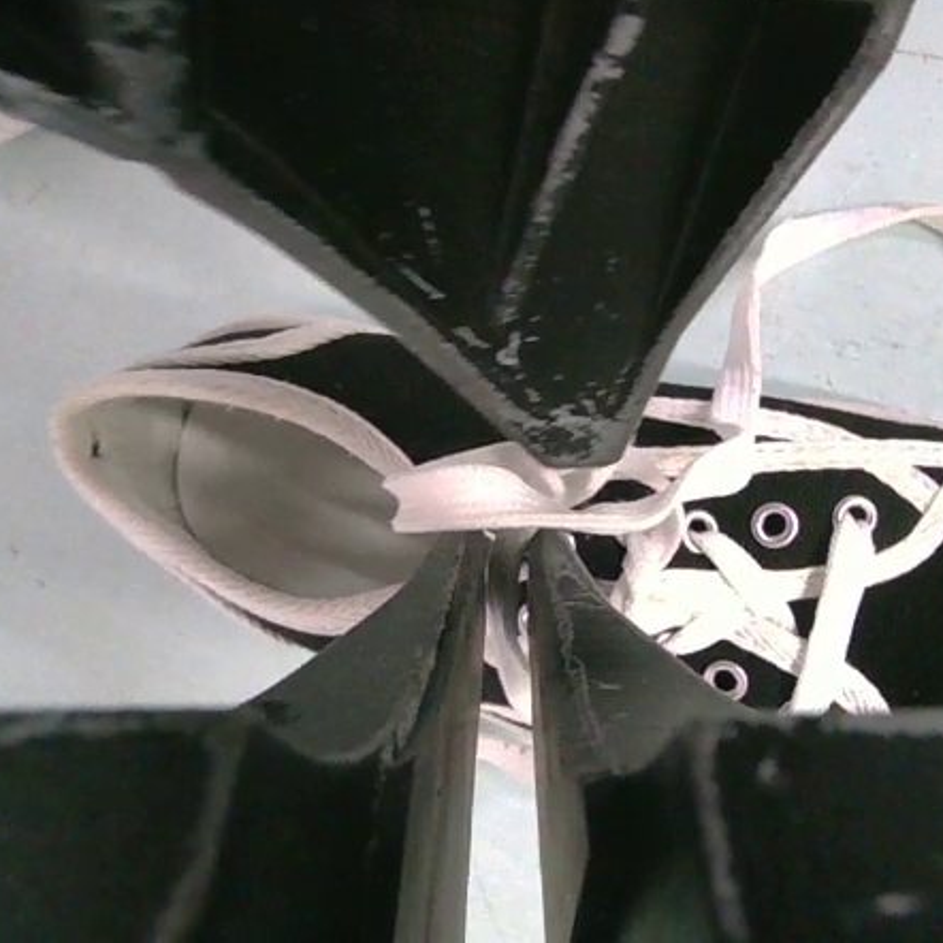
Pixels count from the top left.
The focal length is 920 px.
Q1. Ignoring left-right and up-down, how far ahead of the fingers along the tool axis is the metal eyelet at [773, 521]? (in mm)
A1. 17mm.

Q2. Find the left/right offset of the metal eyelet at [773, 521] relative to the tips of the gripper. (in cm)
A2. Right: 5.2cm.

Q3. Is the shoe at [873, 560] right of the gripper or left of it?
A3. Right.

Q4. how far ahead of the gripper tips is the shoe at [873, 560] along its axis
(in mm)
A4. 11mm.

